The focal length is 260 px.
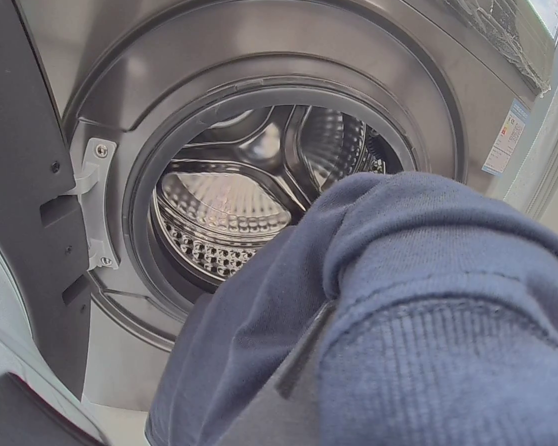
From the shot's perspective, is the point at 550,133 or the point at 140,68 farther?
the point at 550,133

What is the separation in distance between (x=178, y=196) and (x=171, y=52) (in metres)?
0.409

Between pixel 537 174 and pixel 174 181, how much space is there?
1.972m

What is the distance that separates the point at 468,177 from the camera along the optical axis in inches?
10.62

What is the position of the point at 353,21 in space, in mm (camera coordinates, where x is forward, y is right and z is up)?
(157, 50, 156)

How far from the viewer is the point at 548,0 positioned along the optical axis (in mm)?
634

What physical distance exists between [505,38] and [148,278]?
45.5 cm

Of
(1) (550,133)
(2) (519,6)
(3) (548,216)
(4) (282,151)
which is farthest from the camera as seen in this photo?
(3) (548,216)

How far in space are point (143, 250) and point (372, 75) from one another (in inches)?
10.45

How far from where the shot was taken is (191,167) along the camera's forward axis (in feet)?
1.681

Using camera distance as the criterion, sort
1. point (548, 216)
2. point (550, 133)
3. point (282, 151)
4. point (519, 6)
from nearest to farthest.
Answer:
point (519, 6) < point (282, 151) < point (550, 133) < point (548, 216)

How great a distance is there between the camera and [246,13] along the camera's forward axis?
0.149m

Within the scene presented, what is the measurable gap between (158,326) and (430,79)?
0.411 m

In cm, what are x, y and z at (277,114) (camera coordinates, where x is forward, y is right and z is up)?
(46.4, -1.0, 20.1)

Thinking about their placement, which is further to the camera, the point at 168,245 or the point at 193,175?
the point at 193,175

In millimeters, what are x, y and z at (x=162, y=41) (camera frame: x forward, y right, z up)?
(153, -90, 118)

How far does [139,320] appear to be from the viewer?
30.7 centimetres

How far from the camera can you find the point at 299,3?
0.146m

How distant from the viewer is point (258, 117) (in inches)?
18.15

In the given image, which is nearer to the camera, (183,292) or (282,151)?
(183,292)

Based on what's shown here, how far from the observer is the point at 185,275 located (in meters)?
0.342

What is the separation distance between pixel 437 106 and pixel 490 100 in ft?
0.271

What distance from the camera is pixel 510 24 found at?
147 millimetres
